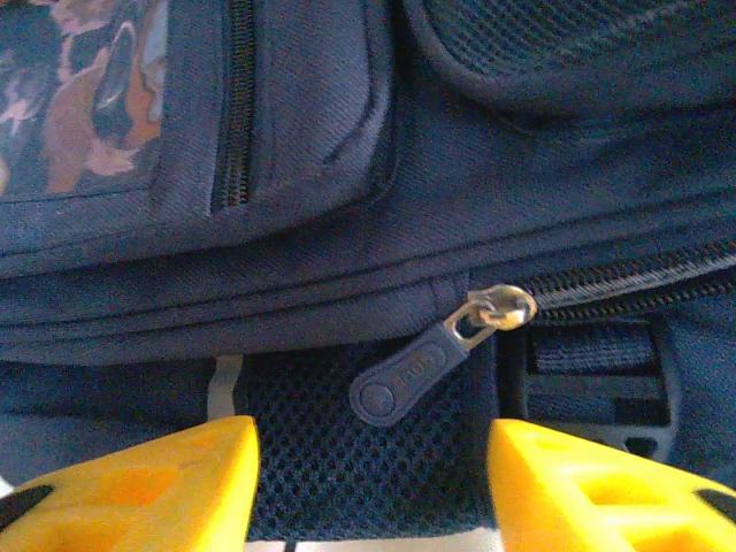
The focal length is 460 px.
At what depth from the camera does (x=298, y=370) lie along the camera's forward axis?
0.116 m

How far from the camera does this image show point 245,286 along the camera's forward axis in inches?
4.22

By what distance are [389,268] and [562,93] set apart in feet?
0.160

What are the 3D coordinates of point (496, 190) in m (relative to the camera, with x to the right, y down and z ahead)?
(0.028, -0.019, 0.096)

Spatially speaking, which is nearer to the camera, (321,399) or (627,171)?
(627,171)

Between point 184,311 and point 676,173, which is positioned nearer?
point 676,173

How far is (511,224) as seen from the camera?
0.092 m

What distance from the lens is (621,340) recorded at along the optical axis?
0.096 metres

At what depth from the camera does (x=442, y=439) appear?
0.336 feet

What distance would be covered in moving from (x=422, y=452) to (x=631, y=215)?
0.066 m

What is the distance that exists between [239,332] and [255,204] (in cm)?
3.2

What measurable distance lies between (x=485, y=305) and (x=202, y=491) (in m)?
0.062

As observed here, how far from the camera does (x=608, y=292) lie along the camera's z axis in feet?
0.302

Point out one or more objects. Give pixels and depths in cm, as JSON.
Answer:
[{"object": "black strap buckle", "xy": [598, 381], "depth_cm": 9.6}, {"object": "metal slider", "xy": [500, 306], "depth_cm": 9.4}]

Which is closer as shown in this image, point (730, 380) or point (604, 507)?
point (604, 507)

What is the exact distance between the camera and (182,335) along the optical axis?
0.113 meters

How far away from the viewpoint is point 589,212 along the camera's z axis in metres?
0.089

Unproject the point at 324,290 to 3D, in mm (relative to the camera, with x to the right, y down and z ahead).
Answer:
(-9, 3, 104)
